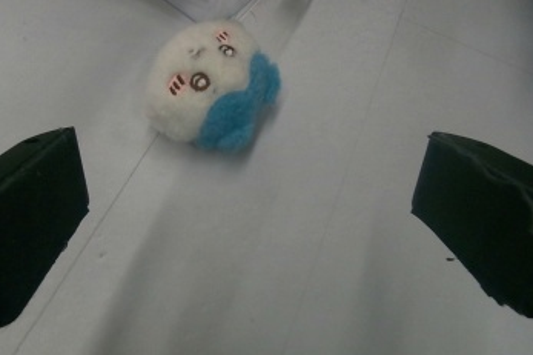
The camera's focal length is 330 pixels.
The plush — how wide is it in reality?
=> 5.1 cm.
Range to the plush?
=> 13.8 cm.
